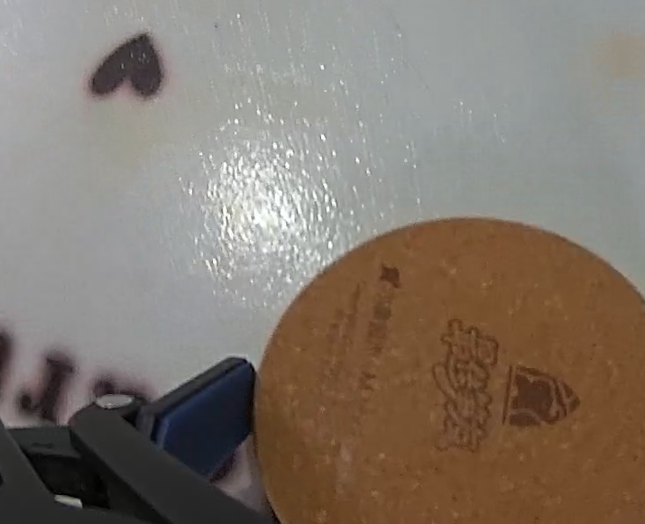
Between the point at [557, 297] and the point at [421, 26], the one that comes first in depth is the point at [557, 297].
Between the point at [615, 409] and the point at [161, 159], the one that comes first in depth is the point at [615, 409].
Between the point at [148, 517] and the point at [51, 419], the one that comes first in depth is the point at [148, 517].
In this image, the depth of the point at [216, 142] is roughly eight inches.
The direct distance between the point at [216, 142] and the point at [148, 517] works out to five inches.
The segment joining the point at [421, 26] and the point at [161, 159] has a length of four inches.
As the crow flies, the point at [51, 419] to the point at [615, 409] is six inches.
